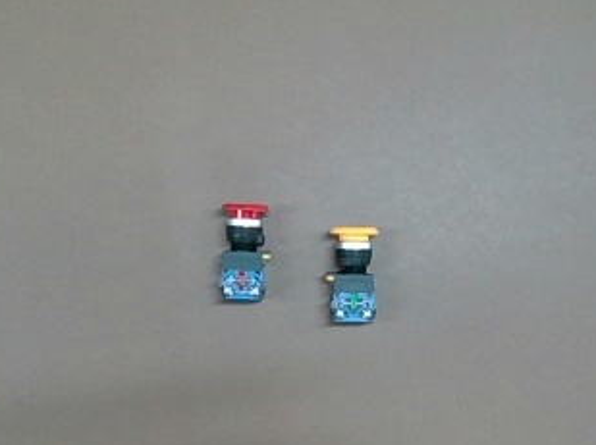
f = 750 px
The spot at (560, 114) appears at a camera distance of 629 mm.
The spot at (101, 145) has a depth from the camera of 631 mm.
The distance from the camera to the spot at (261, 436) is 613 mm.
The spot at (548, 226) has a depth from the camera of 622 mm.
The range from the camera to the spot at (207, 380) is 616 mm.
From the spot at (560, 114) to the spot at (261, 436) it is 366 mm.
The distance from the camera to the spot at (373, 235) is 624 mm.
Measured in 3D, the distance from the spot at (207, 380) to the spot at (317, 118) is 236 mm.
